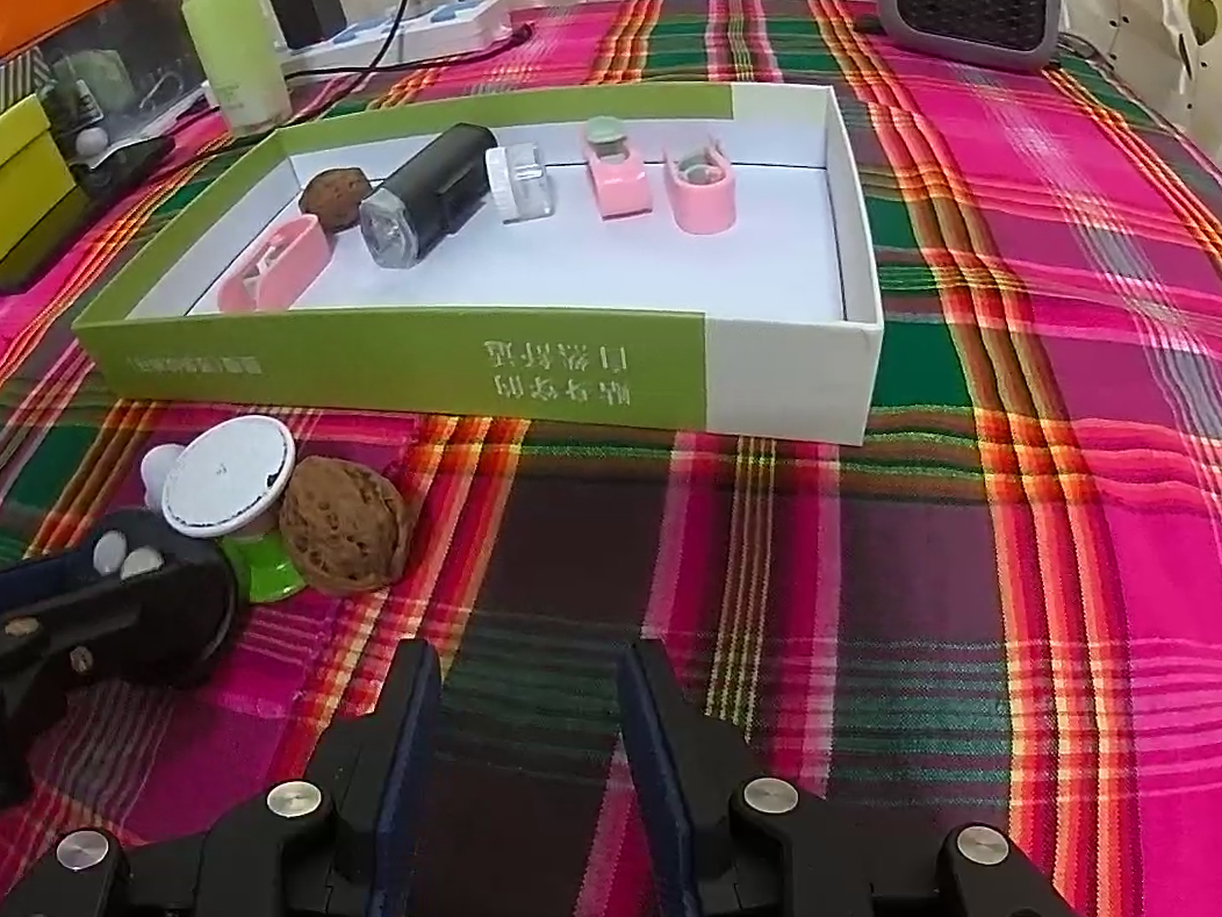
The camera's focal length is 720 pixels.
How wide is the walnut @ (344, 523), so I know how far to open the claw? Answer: Close to 2.8cm.
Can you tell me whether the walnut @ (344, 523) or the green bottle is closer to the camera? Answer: The walnut, it seems.
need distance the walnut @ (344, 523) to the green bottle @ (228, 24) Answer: ~39.7cm
